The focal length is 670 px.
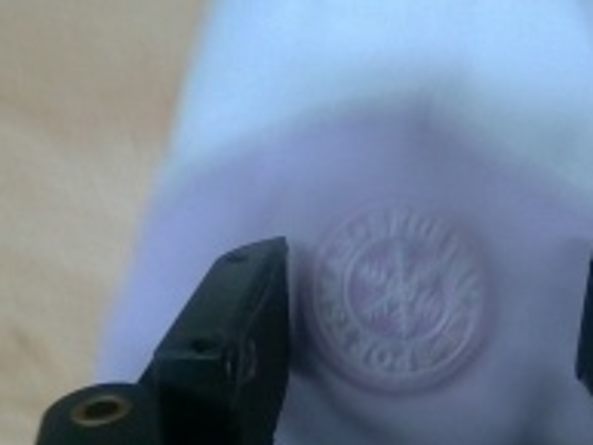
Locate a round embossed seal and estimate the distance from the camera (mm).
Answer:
(397, 299), 103 mm

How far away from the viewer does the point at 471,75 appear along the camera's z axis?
0.400ft

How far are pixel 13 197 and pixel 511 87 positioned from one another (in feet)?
0.394

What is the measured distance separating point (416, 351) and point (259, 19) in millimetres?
67

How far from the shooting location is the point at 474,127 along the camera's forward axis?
10.2 cm

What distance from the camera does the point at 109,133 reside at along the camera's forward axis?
0.174m

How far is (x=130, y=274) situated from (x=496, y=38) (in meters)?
0.091

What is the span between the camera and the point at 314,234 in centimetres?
11.0

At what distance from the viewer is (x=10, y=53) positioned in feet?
0.630

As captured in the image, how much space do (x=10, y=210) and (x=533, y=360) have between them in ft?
0.414

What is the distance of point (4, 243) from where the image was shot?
0.537ft

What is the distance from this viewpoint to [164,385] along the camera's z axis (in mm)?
72

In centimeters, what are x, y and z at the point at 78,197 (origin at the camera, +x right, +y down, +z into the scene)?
(-5.1, -0.6, 16.6)

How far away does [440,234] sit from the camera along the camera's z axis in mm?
104

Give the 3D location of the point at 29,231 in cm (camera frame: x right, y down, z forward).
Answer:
(-6.2, 0.2, 16.4)

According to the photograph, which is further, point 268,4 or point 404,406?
point 268,4

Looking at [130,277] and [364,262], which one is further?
[130,277]

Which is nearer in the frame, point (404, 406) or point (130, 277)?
point (404, 406)
